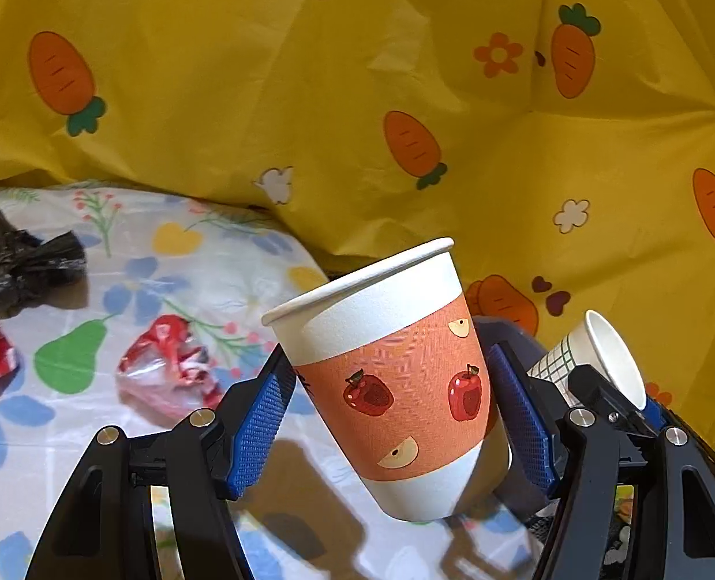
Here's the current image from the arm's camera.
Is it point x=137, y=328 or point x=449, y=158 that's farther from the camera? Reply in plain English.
That would be point x=449, y=158.
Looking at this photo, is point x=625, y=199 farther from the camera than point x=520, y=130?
no
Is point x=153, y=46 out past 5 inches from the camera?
yes
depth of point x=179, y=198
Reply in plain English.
I'd estimate 16.9 inches.
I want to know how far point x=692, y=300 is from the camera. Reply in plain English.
Somewhere near 14.0 inches.
